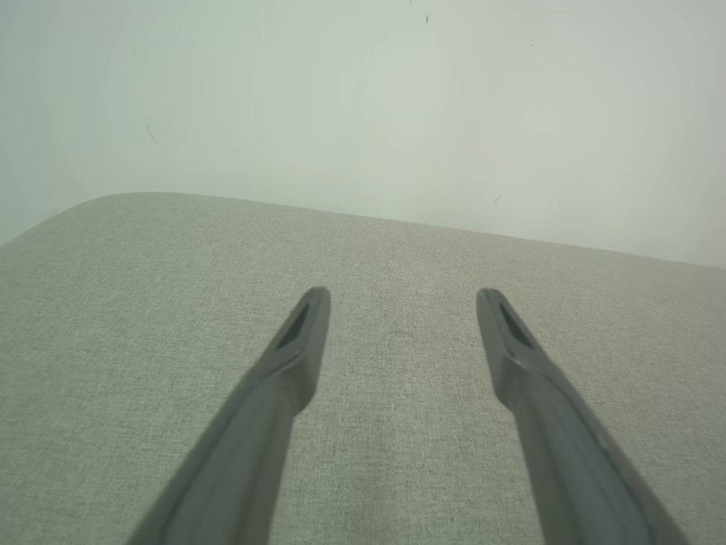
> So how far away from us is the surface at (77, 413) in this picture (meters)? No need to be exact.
Around 0.20 m
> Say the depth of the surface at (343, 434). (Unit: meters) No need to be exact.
Around 0.20 m
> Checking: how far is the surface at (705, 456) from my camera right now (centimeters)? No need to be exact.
Around 21 cm
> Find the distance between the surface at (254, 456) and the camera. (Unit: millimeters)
Around 64 mm
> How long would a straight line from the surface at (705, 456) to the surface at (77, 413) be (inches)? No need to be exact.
Around 15 in
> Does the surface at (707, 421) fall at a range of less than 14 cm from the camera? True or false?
False
